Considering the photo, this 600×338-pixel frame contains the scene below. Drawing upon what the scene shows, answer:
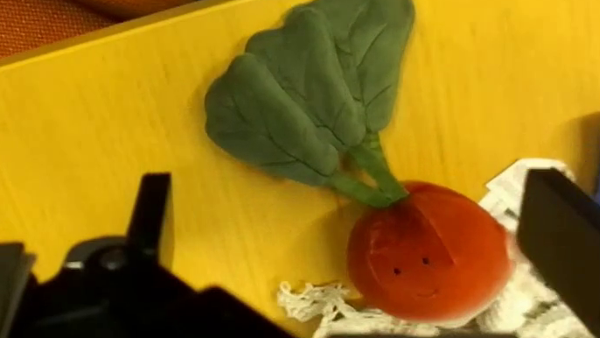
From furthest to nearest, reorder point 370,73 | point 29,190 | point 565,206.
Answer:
1. point 29,190
2. point 370,73
3. point 565,206

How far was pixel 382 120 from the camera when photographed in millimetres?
330

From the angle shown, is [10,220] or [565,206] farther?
[10,220]

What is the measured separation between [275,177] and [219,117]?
0.058 metres

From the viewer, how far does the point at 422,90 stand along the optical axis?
1.168ft

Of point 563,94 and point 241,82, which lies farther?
point 563,94

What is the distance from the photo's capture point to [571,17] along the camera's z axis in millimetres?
337

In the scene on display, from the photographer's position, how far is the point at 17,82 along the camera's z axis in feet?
1.176

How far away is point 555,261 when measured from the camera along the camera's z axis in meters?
0.150

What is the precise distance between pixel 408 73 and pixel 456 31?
0.108 feet

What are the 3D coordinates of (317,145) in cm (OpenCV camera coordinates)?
(0.9, -1.2, 32.4)

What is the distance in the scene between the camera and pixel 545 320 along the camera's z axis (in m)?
0.389

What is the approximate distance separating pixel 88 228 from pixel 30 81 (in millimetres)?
102

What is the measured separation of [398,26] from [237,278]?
0.194 metres

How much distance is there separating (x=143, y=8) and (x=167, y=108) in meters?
0.159

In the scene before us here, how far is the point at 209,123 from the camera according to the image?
352 millimetres

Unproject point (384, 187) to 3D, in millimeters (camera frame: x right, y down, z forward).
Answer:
(42, 9, 335)

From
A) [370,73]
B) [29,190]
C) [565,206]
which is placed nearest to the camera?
[565,206]

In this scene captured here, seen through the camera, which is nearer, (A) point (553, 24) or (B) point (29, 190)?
(A) point (553, 24)

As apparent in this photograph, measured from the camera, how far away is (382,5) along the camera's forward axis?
0.315 metres

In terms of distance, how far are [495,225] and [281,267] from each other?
13.9 centimetres

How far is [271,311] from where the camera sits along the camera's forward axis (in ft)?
1.407

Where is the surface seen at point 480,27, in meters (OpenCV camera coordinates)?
(0.093, -0.074, 0.340)
